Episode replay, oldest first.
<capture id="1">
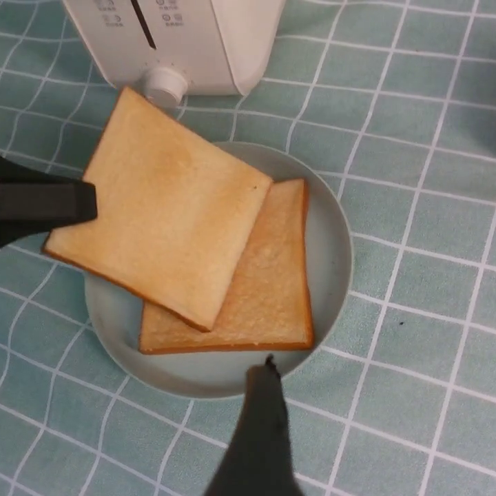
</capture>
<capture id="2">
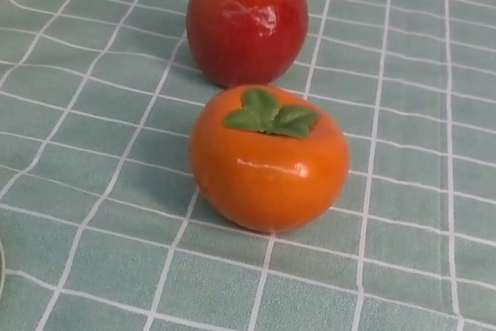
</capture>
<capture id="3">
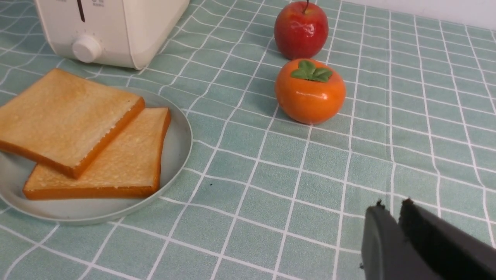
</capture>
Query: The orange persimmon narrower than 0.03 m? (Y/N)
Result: N
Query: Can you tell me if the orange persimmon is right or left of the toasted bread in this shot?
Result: right
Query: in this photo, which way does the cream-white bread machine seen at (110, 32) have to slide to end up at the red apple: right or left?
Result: right
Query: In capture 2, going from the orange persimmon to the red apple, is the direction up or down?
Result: up
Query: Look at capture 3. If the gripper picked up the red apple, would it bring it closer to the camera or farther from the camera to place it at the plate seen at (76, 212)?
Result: closer
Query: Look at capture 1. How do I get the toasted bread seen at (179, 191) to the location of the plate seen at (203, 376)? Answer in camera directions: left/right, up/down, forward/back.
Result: 0.016 m to the right, 0.125 m down and 0.017 m back
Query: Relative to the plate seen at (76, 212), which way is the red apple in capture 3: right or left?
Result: right
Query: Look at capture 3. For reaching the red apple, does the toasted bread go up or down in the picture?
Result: up
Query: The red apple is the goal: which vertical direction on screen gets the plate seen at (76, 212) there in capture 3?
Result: up
